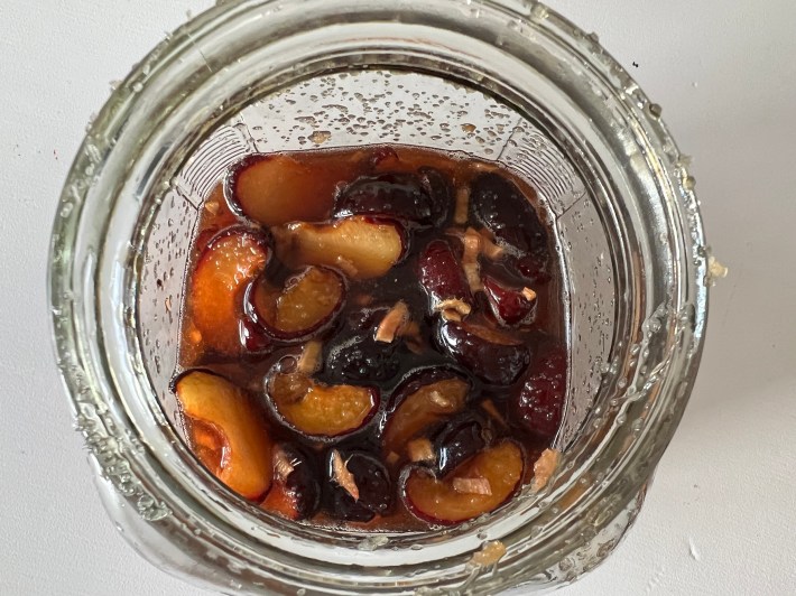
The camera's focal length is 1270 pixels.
the dark purple fruit piece located at column 466, row 486 camera range - 29.4cm.
depth of the plum slice with red skin located at column 286, row 187 - 30.4cm.
estimated depth of the dark stewed fruit piece located at column 397, row 197 - 29.3cm.
the minced ginger piece located at column 472, row 259 camera range - 29.8cm.
viewer distance to the surface at column 524, row 7 - 28.0cm.
the sliced plum located at column 343, row 245 z-depth - 29.3cm.
estimated 3D distance, the dark purple fruit piece located at column 466, row 486 to the minced ginger piece located at column 472, row 259 - 5.3cm.
the surface at column 17, row 396 vs the surface at column 552, row 254 depth delta - 4.7cm.
